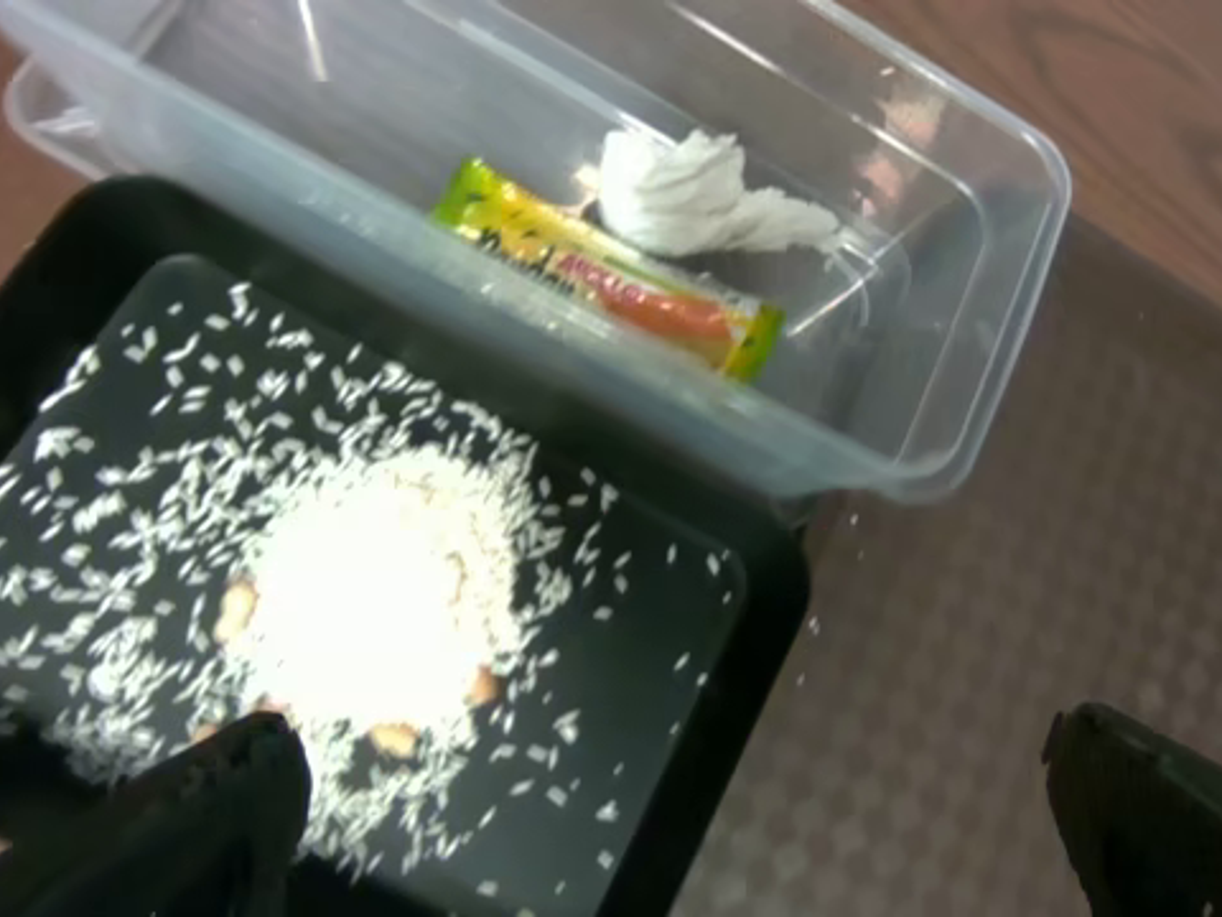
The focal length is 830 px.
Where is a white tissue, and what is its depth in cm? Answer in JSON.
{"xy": [678, 202], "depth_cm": 30.7}
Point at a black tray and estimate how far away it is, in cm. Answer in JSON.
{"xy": [136, 225], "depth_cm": 27.6}
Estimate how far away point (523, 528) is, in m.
0.30
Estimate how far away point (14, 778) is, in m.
0.26
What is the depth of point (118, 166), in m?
0.29
